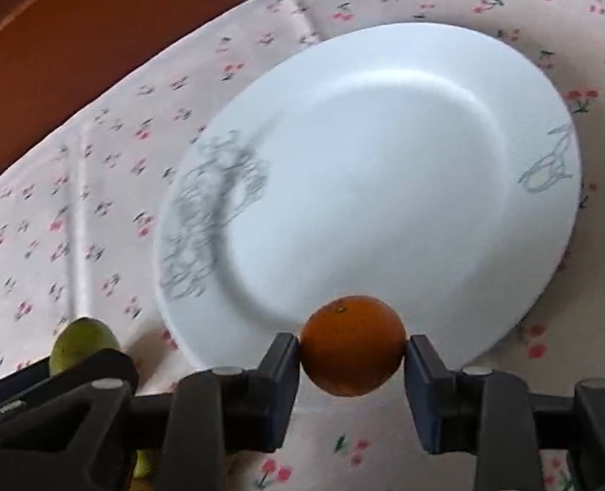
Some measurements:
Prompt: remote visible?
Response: Nope

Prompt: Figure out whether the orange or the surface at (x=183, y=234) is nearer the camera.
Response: orange

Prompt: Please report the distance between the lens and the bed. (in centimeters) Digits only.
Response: Can't see any bed

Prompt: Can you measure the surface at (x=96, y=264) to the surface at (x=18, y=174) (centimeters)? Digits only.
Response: 17.0

